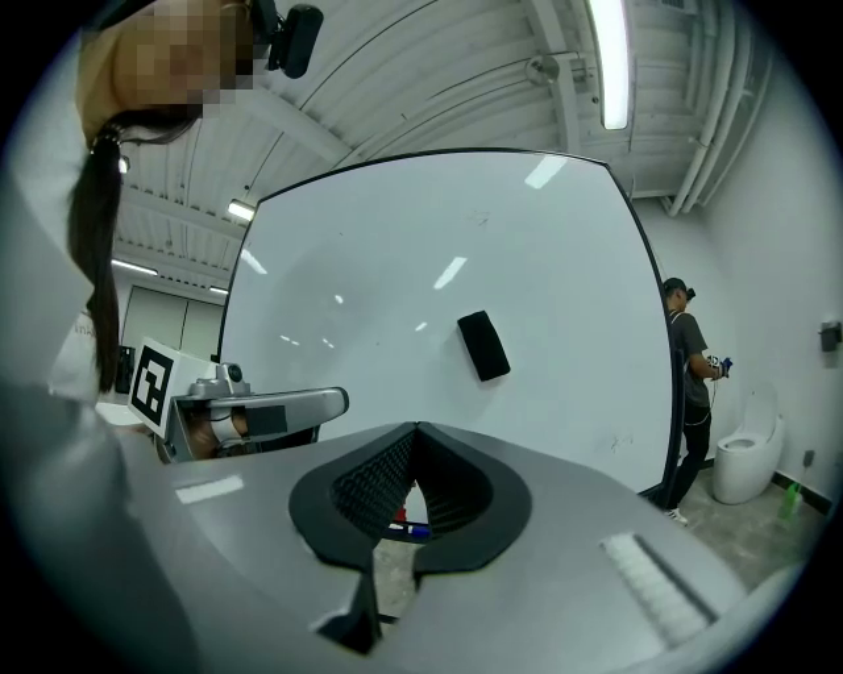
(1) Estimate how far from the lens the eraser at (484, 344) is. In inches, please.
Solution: The camera is 12.0 inches from the eraser at (484, 344).
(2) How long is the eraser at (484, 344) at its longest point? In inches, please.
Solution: Probably 4.3 inches.
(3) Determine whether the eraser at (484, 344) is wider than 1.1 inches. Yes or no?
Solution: Yes.
